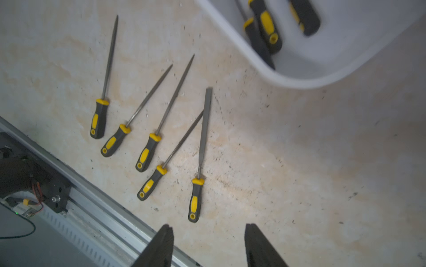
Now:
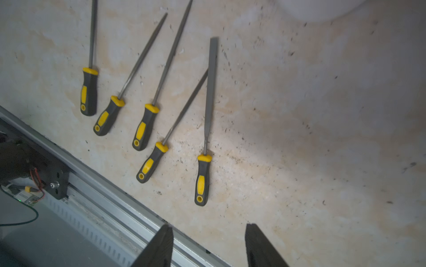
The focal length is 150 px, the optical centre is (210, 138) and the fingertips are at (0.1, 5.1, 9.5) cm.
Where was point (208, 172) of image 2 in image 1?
[201, 193]
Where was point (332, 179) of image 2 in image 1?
[299, 203]
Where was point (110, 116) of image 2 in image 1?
[117, 140]
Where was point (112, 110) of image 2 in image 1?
[120, 136]
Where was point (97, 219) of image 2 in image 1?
[94, 232]
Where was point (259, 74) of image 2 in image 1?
[243, 118]
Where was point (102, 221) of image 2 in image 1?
[99, 235]
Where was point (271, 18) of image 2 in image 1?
[252, 78]
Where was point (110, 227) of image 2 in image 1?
[107, 240]
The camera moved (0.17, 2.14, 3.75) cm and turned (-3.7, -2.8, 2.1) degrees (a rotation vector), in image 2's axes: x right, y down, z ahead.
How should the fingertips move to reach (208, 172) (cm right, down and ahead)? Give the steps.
Match in image 1: (201, 193)
Lens distortion: small, but non-square pixels can throw off triangulation
Estimated depth ≈ 18.1 cm
Right of the camera ≈ -0.2 cm
Down from the camera ≈ 3.8 cm
From the fingertips = (right, down, depth) - fingertips = (-0.2, 3.8, 18.1) - (0.1, 5.1, 9.5) = (-0.3, -1.3, 8.6) cm
Between the fingers? no
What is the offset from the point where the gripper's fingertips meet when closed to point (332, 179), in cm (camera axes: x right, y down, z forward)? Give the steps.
Match in image 1: (299, 203)
Lens distortion: small
Corrected for the turn = (299, 203) rotated by (3.7, 2.8, -2.1) degrees = (309, 190)
Parallax in x = 309 - 332 = -23 px
Pixels from centre = 309 - 210 = 99 px
Depth = (focal length · move right - pixels from centre · move ahead) / parallax = (150 · 0.17 - 99 · 3.75) / (-23) = (25.5 - 371.25) / (-23) = -345.75 / (-23) = 15.0 cm
Right of the camera ≈ 12.3 cm
Down from the camera ≈ 3.8 cm
From the fingertips = (right, down, depth) - fingertips = (12.3, 3.8, 15.0) - (0.1, 5.1, 9.5) = (12.2, -1.3, 5.5) cm
Between the fingers? no
